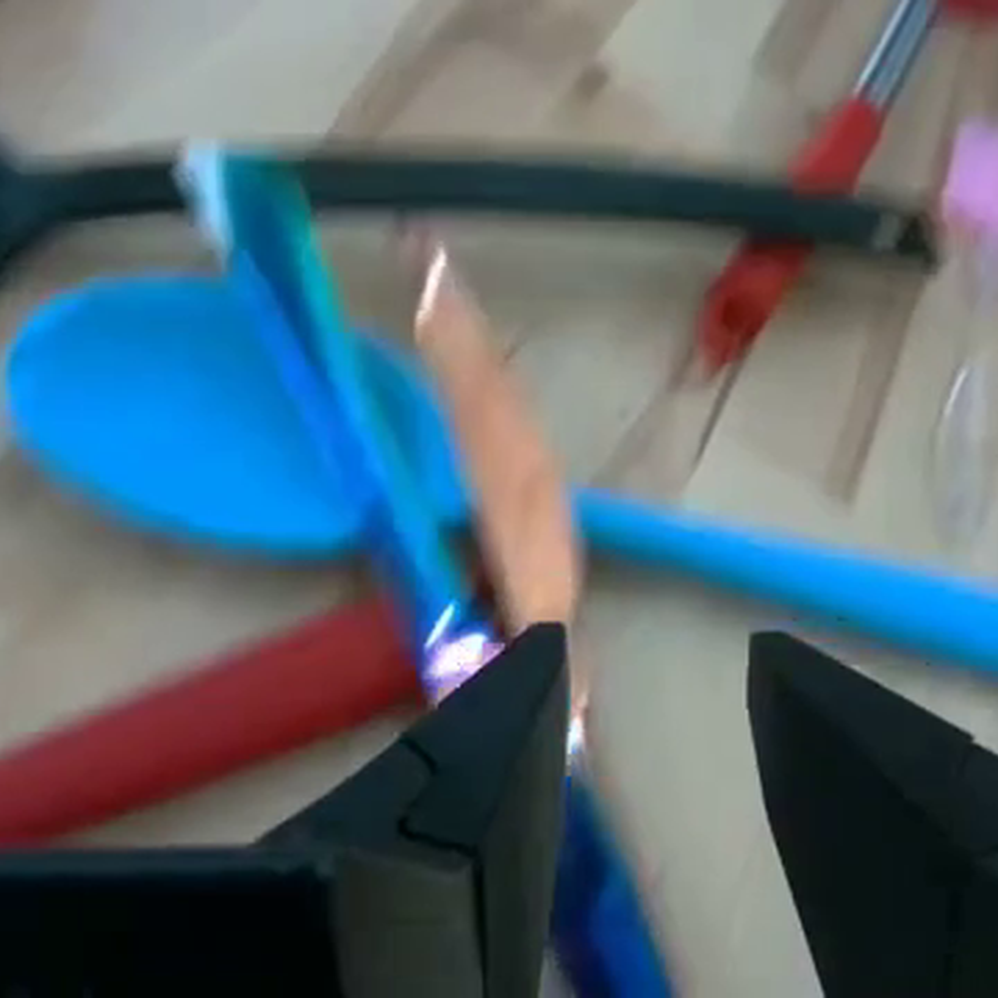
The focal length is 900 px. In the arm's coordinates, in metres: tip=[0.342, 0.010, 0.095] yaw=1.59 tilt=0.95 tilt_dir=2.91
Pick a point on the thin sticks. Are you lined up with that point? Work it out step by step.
Thin sticks: at (378, 475)
Spot straight below the gripper: (467, 839)
Gap right in the picture ≈ -0.031 m
Gap up in the picture ≈ 0.073 m
Picture right, in the arm's axes = (cos(yaw), sin(yaw)) = (cos(1.59), sin(1.59)) = (-0.019, 1.000)
Picture up, in the arm's axes = (-sin(yaw), cos(yaw)) = (-1.000, -0.019)
Move = gap right × picture right + gap up × picture up = -0.031 × (-0.019, 1.000) + 0.073 × (-1.000, -0.019) = (-0.072, -0.032) m
New position = tip + move = (0.342, 0.010) + (-0.072, -0.032) = (0.270, -0.022) m
Length of the move = √((-0.072)² + (-0.032)²) = 0.079 m
Lined up (within 0.02 m)? 0.079 ≥ 0.02, so no
